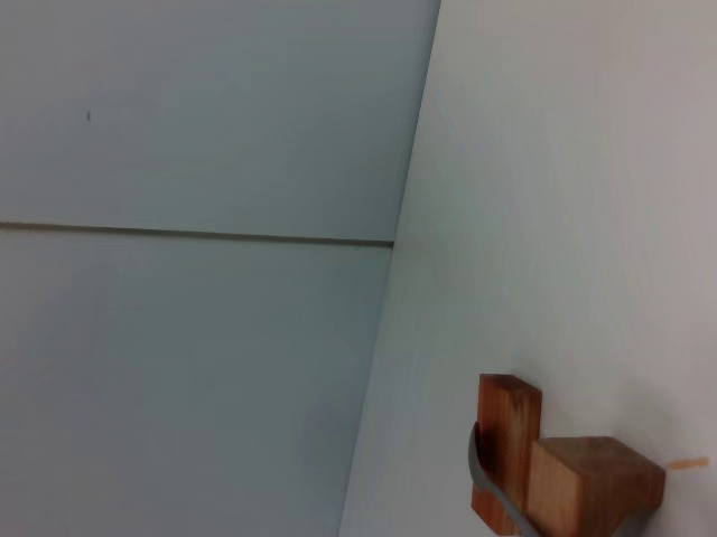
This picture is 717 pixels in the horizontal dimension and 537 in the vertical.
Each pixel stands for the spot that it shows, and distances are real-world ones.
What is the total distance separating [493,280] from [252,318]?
0.230 metres

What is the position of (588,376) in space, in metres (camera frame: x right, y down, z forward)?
(0.083, 0.040, 0.255)

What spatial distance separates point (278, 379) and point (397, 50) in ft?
0.869

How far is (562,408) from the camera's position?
27.1 centimetres

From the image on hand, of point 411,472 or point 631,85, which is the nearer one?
point 631,85

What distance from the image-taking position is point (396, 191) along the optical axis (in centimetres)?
50.0

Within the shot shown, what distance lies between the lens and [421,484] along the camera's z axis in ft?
1.418

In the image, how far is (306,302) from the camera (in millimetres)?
518

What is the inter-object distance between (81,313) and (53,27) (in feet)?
0.633

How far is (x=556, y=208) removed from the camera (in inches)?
11.25

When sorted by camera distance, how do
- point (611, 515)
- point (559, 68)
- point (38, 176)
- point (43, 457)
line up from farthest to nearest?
point (43, 457)
point (38, 176)
point (559, 68)
point (611, 515)

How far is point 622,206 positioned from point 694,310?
5.2 centimetres

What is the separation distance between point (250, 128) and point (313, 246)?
97 mm

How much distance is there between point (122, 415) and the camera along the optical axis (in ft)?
1.730

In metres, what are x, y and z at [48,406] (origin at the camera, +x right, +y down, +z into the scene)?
(-0.237, 0.102, 0.512)

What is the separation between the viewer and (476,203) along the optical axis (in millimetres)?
370

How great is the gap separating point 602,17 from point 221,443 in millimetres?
433

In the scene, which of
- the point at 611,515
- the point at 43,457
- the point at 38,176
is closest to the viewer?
the point at 611,515

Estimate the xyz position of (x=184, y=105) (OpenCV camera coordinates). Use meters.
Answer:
(-0.120, -0.108, 0.449)

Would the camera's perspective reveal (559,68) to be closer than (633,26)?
No

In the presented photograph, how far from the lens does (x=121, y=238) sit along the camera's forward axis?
1.551ft

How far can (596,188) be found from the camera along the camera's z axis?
0.257 metres

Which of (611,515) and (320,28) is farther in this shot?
(320,28)
